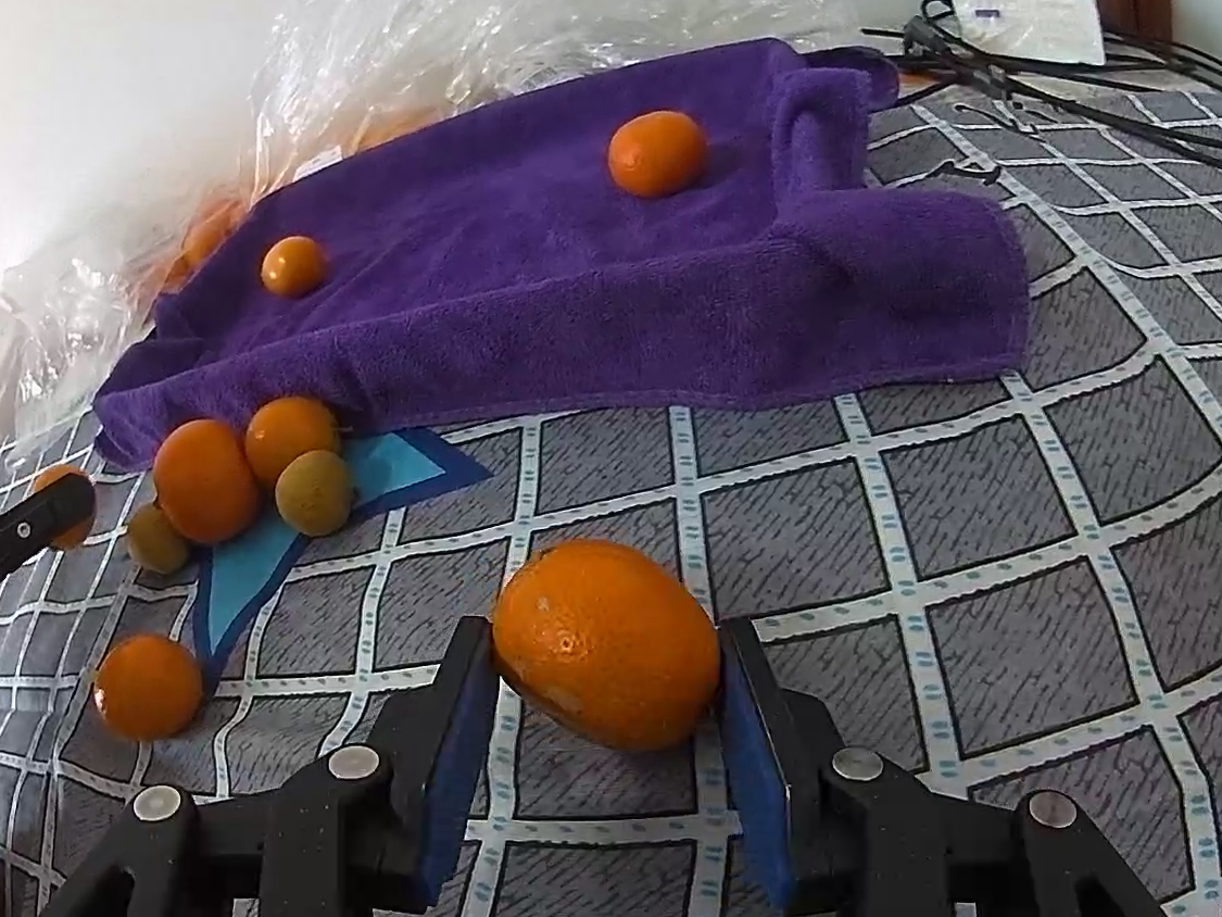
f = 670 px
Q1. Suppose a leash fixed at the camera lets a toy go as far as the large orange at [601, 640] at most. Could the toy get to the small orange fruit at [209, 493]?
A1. no

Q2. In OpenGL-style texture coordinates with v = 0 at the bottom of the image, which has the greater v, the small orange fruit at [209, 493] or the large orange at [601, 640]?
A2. the small orange fruit

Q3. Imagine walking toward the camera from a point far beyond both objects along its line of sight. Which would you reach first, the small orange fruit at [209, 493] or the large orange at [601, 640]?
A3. the small orange fruit

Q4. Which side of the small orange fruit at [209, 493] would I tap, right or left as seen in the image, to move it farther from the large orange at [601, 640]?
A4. right

